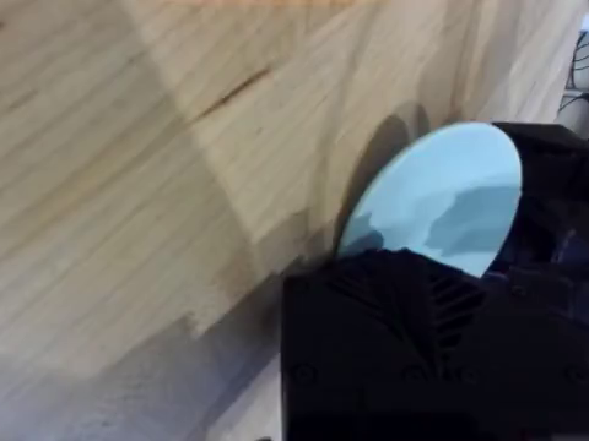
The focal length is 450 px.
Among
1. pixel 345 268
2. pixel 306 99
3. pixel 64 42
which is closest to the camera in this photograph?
pixel 64 42

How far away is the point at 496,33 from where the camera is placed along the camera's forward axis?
1.000ft

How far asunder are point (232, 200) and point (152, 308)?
3.6 centimetres

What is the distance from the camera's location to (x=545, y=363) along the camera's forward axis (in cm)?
13.4

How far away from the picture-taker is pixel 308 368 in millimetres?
131

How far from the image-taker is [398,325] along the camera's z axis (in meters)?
0.148

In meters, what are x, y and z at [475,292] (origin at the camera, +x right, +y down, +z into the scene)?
(0.065, 0.026, 0.166)

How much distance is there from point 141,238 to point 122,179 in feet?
0.051

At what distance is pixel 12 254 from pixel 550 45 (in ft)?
1.884

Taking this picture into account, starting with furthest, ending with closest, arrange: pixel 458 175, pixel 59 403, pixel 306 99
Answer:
1. pixel 458 175
2. pixel 306 99
3. pixel 59 403

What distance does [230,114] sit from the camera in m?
0.113

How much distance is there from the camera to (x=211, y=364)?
0.458 ft

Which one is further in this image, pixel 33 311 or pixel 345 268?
pixel 345 268

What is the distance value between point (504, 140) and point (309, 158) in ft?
0.326

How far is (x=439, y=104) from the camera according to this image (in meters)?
0.251

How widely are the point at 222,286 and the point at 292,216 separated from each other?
3.7 cm

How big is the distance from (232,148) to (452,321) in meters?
0.092

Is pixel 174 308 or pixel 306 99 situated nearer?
pixel 174 308

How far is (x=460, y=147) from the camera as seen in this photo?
0.193 m

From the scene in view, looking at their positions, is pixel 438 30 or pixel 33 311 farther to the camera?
pixel 438 30

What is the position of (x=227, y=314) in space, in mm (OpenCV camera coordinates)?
(-21, 29, 139)

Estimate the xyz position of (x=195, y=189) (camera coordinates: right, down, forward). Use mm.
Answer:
(-25, -8, 111)

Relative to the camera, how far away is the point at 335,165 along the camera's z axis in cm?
17.0
